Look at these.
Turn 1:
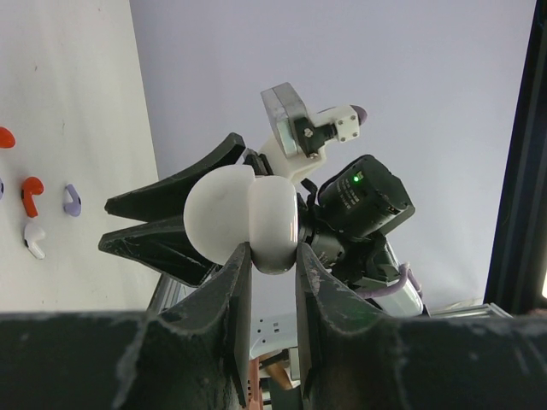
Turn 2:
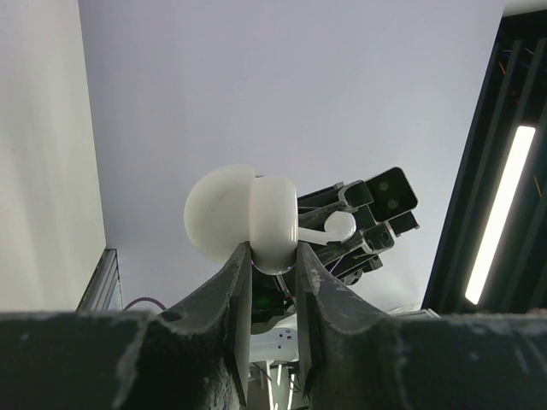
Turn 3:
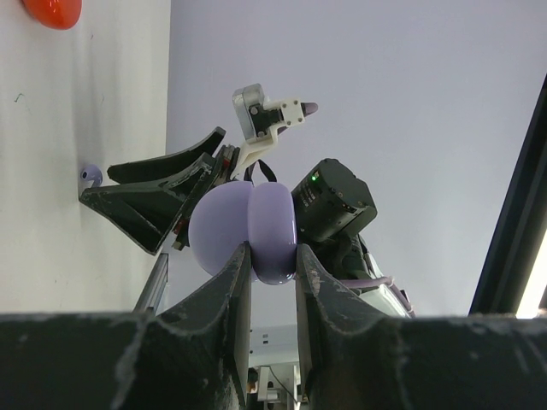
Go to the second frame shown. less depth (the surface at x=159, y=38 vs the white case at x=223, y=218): The white case at x=223, y=218
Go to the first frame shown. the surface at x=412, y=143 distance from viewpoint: 855 mm
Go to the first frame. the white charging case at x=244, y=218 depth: 142 mm
